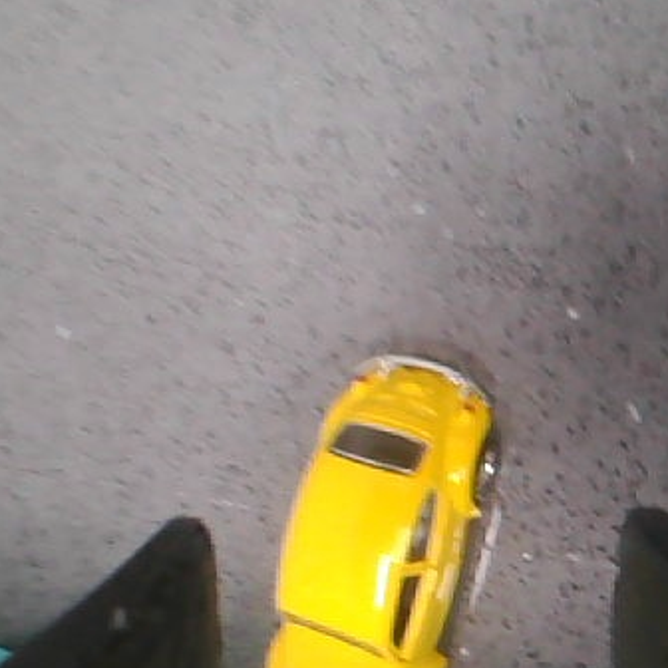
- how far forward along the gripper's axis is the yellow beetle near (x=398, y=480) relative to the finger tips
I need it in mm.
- 119 millimeters.
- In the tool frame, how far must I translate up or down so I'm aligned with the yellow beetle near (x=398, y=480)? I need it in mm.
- 43 millimeters down.
